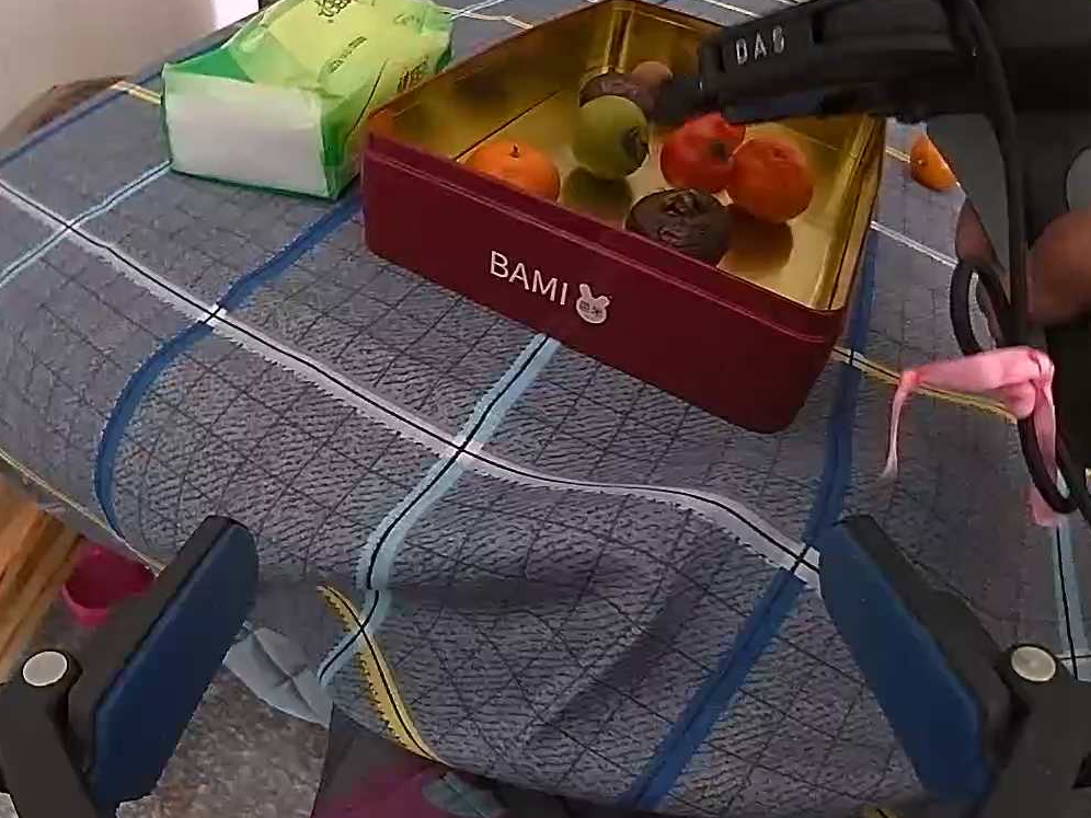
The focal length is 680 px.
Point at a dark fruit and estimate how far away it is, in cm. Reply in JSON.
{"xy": [693, 222], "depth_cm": 24.3}
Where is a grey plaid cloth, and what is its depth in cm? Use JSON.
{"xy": [547, 574], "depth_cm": 15.7}
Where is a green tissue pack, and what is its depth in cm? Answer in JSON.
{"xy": [273, 108], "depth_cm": 24.3}
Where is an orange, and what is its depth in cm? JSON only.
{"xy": [772, 177], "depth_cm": 27.2}
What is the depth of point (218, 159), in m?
0.265
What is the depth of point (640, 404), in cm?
21.2
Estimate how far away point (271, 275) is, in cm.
23.4
